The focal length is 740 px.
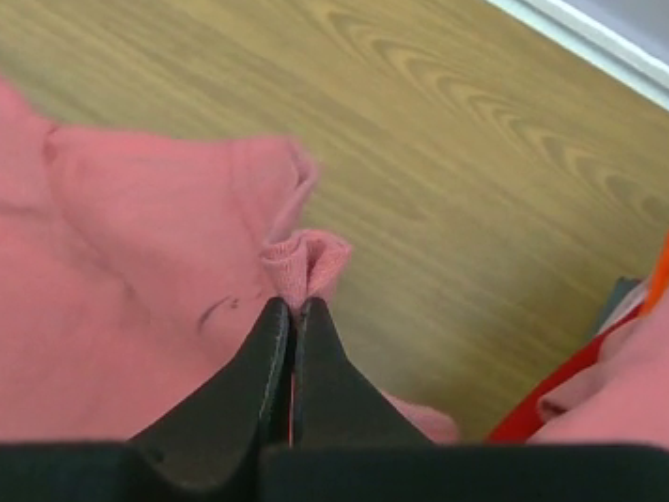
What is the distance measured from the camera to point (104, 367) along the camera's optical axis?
0.338m

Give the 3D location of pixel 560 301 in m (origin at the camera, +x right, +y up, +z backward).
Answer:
(0.118, -0.026, -0.387)

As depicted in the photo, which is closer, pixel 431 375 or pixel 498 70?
pixel 431 375

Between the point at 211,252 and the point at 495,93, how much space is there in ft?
0.625

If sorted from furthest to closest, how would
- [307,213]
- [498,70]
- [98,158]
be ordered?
[498,70] → [307,213] → [98,158]

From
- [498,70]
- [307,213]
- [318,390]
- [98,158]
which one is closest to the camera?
[318,390]

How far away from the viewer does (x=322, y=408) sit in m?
0.091

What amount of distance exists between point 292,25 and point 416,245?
0.140 metres

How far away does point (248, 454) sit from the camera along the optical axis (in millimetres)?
76

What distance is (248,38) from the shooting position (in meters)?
0.397

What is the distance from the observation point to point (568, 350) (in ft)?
1.256

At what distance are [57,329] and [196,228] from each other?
0.268 feet

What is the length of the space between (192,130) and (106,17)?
8.0 cm

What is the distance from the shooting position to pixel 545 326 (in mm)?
383

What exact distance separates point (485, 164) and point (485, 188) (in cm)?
1.4

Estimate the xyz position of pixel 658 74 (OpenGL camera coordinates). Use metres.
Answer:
(0.190, 0.104, -0.429)

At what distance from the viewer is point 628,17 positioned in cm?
42.5

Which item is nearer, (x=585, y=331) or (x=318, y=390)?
(x=318, y=390)

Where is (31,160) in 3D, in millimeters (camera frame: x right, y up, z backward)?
(-148, 44, -357)

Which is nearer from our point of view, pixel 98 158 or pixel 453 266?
pixel 98 158

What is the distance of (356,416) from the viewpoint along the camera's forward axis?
3.47 inches

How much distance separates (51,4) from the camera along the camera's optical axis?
385mm

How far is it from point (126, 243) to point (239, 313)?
0.214 ft
